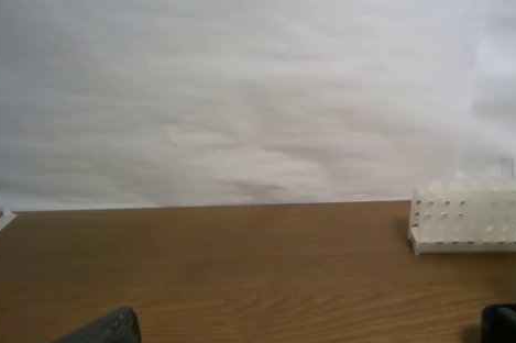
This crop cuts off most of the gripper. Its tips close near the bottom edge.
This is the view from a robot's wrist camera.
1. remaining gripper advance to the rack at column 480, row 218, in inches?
14.3 inches
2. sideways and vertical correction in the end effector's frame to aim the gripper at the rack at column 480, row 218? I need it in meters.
Right by 0.208 meters; down by 0.165 meters
